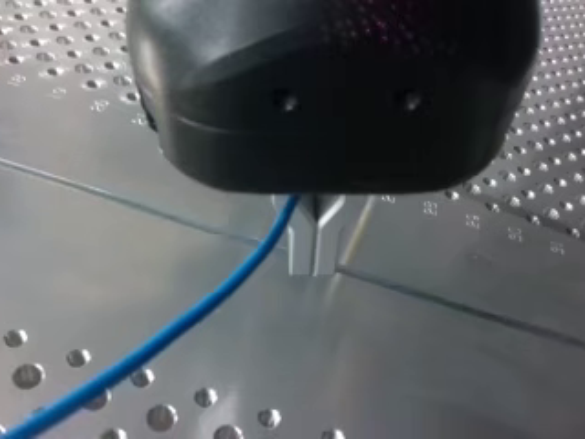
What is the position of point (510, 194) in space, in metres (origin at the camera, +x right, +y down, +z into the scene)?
(0.108, -0.012, 0.282)

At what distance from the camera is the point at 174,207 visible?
220mm

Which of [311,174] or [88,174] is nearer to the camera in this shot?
[311,174]

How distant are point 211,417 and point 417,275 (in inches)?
4.11

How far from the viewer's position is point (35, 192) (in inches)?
8.19

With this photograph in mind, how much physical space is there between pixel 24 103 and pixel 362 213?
0.516ft

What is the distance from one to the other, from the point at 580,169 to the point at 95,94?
260 mm

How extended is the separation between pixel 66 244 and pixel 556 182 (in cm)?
24.8

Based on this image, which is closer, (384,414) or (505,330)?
(384,414)

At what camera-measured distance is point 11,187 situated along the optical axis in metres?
0.21

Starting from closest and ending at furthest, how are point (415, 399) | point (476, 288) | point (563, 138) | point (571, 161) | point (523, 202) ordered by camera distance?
point (415, 399) < point (476, 288) < point (523, 202) < point (571, 161) < point (563, 138)

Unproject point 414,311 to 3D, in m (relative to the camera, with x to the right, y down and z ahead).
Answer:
(0.046, 0.035, 0.210)

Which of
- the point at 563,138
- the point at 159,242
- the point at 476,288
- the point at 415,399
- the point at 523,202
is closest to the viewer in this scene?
the point at 415,399

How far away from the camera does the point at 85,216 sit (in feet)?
0.67

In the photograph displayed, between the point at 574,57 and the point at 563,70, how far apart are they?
31 mm

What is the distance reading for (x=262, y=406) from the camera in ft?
0.55

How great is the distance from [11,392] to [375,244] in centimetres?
14.4

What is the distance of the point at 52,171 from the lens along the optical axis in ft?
0.72

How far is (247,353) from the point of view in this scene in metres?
0.18

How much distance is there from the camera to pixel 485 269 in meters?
0.24

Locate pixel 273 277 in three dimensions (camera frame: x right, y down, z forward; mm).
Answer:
(-7, 21, 206)

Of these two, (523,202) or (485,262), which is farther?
(523,202)

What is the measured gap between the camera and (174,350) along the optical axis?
0.570 ft
